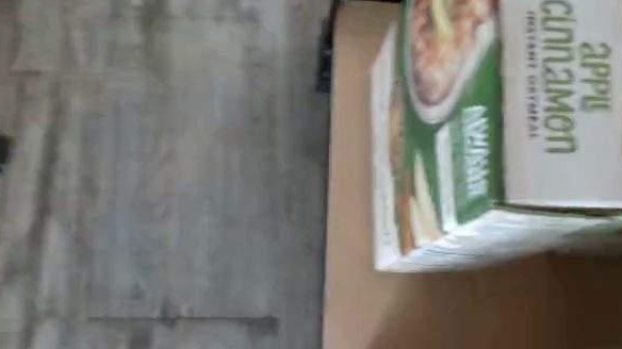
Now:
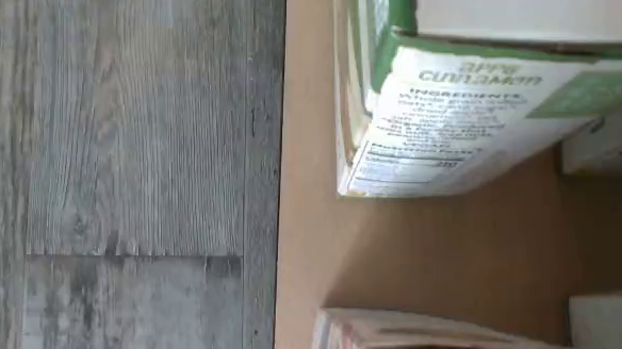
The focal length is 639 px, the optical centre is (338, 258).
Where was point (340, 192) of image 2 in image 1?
[379, 268]
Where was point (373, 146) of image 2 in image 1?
[434, 247]
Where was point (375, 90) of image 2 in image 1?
[458, 223]
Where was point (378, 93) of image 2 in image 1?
[460, 224]
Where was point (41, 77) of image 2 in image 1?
[104, 162]
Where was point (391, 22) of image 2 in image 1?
[489, 196]
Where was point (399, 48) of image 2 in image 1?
[492, 210]
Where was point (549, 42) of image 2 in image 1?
[584, 208]
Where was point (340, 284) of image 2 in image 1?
[376, 345]
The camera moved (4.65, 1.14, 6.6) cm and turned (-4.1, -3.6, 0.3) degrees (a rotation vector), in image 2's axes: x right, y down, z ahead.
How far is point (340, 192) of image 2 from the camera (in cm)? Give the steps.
Match in image 1: (379, 268)
Lens distortion: small
With the camera's turn undone = (379, 268) rotated by (4.1, 3.6, -0.3) degrees = (420, 222)
Shift in x = 420 - 340 = 80 px
Pixels from centre = 420 - 338 = 82 px
Depth = (focal length * move right - pixels from centre * move ahead) / shift = (639 * 4.65 - 82 * 6.6) / 80 = (2971.35 - 541.2) / 80 = 2430.15 / 80 = 30.4 cm
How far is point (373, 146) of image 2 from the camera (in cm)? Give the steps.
Match in image 1: (434, 247)
Lens distortion: small
With the camera's turn undone = (434, 247) rotated by (4.1, 3.6, -0.3) degrees = (476, 200)
Shift in x = 476 - 373 = 103 px
Pixels from centre = 476 - 338 = 138 px
Depth = (focal length * move right - pixels from centre * move ahead) / shift = (639 * 4.65 - 138 * 6.6) / 103 = (2971.35 - 910.8) / 103 = 2060.55 / 103 = 20.0 cm
